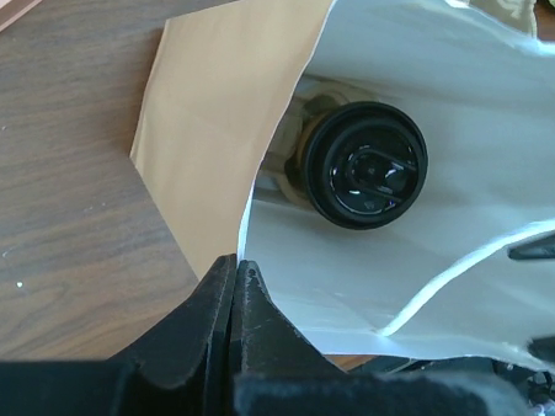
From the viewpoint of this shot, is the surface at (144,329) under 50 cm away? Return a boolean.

true

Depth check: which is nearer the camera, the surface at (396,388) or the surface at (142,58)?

surface at (396,388)

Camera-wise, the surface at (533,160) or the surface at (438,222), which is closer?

surface at (533,160)

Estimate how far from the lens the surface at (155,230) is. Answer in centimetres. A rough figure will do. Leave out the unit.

40

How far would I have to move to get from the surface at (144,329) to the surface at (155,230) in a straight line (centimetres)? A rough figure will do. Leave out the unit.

9

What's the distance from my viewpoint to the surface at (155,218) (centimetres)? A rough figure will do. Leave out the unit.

40

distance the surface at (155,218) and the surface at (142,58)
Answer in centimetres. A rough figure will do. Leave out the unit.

13

